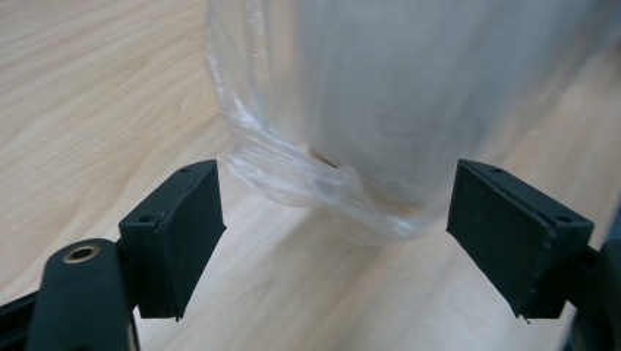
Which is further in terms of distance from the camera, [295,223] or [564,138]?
[564,138]

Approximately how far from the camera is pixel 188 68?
28.1cm

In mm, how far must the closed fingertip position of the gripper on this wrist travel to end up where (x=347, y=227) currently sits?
79

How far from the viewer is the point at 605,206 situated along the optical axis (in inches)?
7.53

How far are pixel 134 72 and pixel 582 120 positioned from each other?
36.3 cm

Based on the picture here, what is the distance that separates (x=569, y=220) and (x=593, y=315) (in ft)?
0.062

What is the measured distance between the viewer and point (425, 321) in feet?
0.517

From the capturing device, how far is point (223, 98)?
243mm

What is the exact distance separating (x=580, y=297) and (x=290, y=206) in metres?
0.148

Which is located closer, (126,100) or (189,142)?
(189,142)

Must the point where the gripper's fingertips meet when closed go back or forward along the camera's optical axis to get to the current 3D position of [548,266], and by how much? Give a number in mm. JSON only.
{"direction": "back", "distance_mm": 44}

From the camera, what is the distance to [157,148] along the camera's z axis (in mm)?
227

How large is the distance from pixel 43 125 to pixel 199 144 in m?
0.131

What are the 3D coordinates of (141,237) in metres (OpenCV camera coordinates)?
(-0.037, 0.013, 0.069)

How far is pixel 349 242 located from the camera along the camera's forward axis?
0.599 feet

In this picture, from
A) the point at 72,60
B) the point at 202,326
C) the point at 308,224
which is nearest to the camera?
the point at 202,326

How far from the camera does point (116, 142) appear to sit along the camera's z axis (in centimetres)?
23.2

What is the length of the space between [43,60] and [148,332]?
0.286 meters

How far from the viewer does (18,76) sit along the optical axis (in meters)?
0.281

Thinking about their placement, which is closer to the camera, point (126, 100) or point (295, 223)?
point (295, 223)

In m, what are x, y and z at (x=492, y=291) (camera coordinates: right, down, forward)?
(0.095, 0.061, 0.165)

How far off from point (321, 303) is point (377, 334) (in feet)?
0.101

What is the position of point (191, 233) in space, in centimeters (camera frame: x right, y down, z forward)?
(-3.1, 1.5, 8.3)

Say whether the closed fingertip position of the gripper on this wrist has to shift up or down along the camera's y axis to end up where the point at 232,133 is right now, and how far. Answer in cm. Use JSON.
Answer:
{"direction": "up", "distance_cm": 3.8}

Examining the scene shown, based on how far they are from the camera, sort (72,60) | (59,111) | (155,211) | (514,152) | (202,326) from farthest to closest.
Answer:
1. (72,60)
2. (59,111)
3. (514,152)
4. (202,326)
5. (155,211)

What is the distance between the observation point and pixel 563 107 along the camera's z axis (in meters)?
0.241

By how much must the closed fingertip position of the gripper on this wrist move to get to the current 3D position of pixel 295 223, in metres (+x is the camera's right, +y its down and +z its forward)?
(-0.019, 0.021, 0.077)
